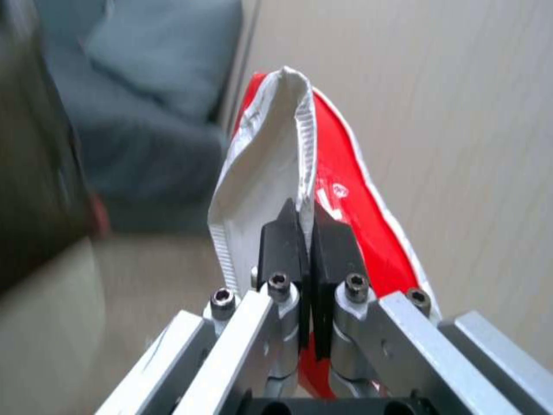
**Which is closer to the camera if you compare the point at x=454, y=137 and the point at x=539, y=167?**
The point at x=539, y=167.

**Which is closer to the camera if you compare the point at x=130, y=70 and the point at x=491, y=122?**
The point at x=491, y=122.

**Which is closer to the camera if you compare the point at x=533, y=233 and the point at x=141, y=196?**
The point at x=533, y=233.

